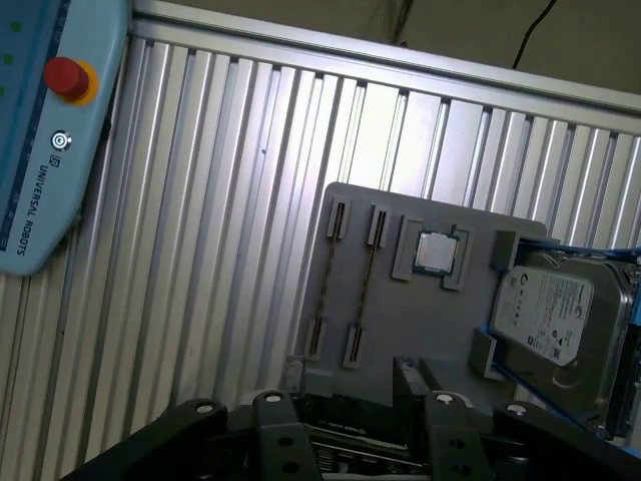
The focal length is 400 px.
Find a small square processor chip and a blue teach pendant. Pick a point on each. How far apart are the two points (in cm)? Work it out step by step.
Small square processor chip: pixel (436, 252), depth ~ 34.8 cm
Blue teach pendant: pixel (51, 130), depth ~ 32.8 cm
Gap across the image ~ 34.2 cm
Depth gap = 34.8 - 32.8 = 2.0 cm
Distance = sqrt(gap across the image**2 + depth gap**2) = sqrt(34.2**2 + 2.0**2) = 34.3 cm
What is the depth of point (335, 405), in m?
0.323
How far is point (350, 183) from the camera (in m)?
0.363
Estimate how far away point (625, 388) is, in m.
0.216
